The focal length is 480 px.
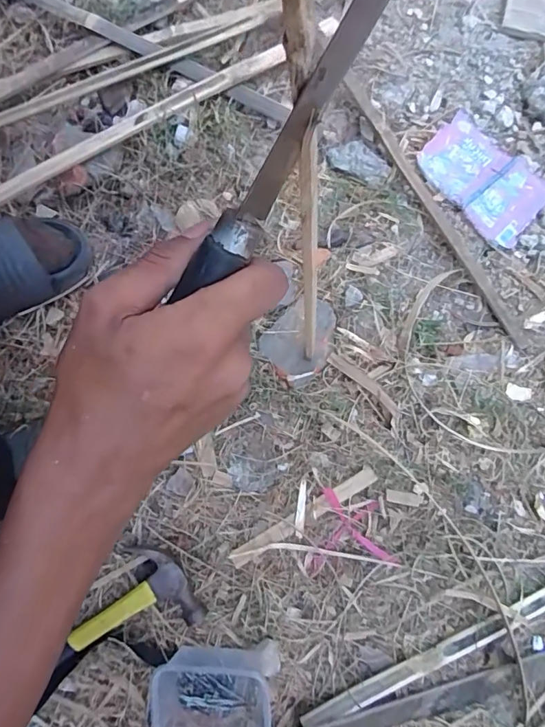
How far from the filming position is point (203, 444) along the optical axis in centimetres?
50.9

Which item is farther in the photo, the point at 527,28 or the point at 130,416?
the point at 527,28

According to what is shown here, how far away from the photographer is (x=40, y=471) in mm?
201

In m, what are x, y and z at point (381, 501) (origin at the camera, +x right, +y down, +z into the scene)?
(0.112, 0.143, 0.499)

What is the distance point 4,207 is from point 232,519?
463 mm

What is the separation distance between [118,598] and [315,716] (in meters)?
0.219

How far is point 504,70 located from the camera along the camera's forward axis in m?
0.613

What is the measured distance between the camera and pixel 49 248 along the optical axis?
0.533m

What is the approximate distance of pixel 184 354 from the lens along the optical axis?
7.62 inches

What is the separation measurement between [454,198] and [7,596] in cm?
57.7

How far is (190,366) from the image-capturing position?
19.7cm

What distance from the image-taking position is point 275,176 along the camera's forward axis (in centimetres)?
19.8

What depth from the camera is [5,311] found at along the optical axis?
1.740 ft

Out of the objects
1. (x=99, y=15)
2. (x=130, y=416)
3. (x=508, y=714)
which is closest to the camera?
(x=130, y=416)

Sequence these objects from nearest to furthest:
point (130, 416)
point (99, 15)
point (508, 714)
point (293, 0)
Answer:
point (293, 0), point (130, 416), point (508, 714), point (99, 15)

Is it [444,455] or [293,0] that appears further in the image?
[444,455]

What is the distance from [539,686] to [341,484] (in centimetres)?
26.8

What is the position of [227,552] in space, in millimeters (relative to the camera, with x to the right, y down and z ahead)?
(-46, 193, 489)

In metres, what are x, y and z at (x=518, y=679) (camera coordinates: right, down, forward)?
(0.237, 0.305, 0.473)

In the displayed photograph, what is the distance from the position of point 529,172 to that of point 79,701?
0.768 meters

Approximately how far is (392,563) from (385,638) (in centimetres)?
7.0

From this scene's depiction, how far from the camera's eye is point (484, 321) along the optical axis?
1.816ft
